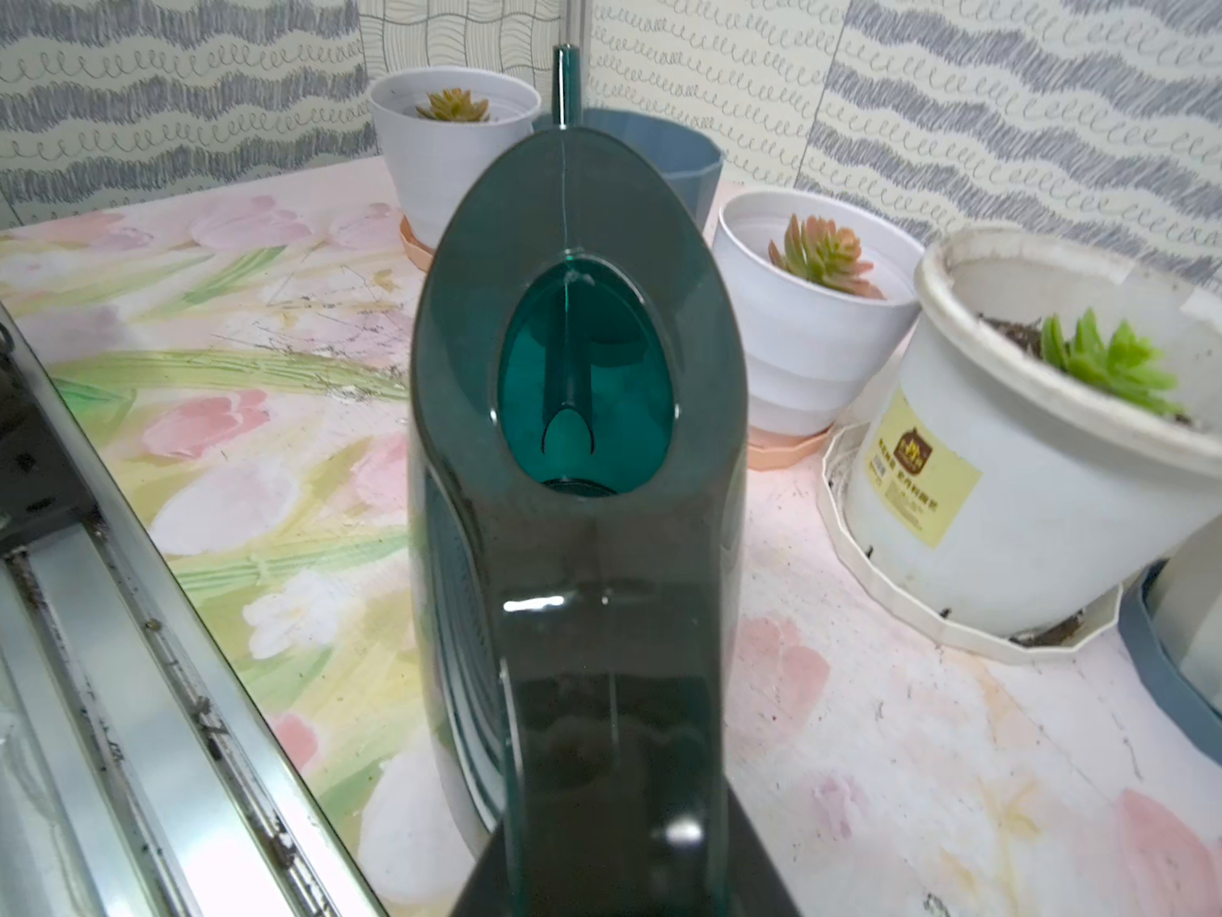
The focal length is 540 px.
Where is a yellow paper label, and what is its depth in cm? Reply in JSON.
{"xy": [921, 476], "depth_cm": 26.0}
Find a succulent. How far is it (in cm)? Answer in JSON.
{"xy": [452, 106], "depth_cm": 42.5}
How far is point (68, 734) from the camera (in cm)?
21.1
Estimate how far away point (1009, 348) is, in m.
0.201
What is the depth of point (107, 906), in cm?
17.9
